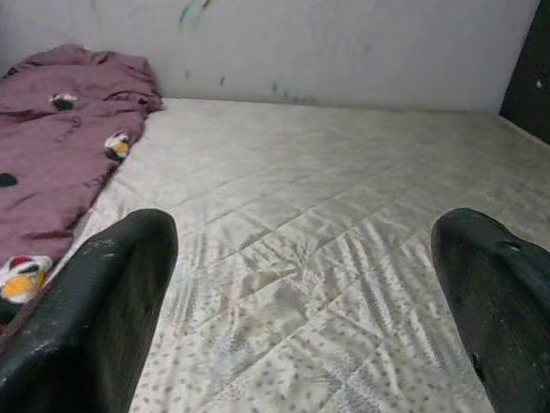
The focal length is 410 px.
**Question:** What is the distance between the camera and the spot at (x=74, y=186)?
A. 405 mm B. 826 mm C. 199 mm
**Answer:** B. 826 mm

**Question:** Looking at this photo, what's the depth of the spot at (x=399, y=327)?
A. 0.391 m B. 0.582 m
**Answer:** B. 0.582 m

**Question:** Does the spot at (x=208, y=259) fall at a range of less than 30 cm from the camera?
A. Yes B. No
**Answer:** B. No

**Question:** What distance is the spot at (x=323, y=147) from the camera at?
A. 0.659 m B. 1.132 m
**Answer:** B. 1.132 m

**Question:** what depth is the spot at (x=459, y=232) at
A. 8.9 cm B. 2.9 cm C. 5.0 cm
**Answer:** A. 8.9 cm

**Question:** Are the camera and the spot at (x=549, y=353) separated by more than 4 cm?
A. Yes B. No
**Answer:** A. Yes

